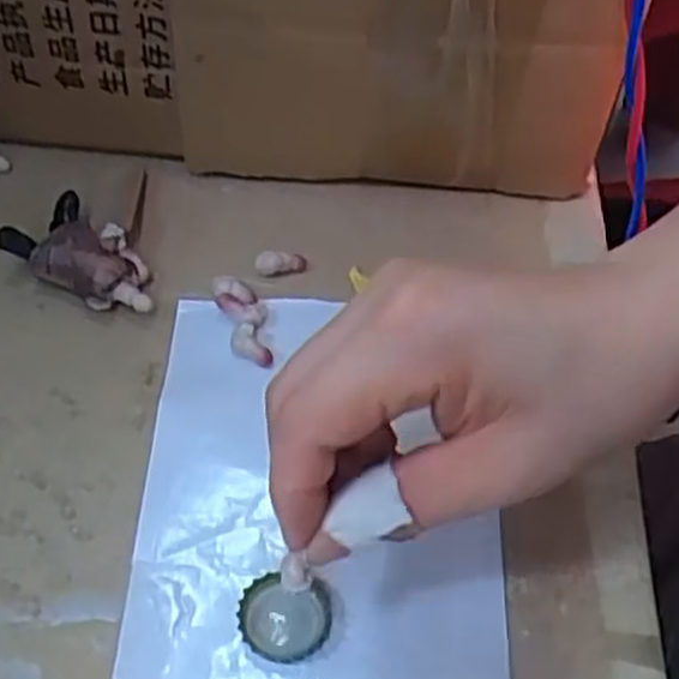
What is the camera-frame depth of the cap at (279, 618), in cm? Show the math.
Edge pixels: (237, 616), (332, 616)
Actual size across the view ≈ 2.9 cm
Size in pixels = 332 - 237 = 95 px
Focal length ≈ 910 px
Depth = focal length · actual size / size in pixels = 910 · 2.9 / 95 = 27.8 cm
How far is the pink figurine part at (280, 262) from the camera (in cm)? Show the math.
Edge pixels: (254, 264), (307, 264)
Actual size across the view ≈ 2.2 cm
Size in pixels = 307 - 254 = 53 px
Depth = focal length · actual size / size in pixels = 910 · 2.2 / 53 = 37.8 cm
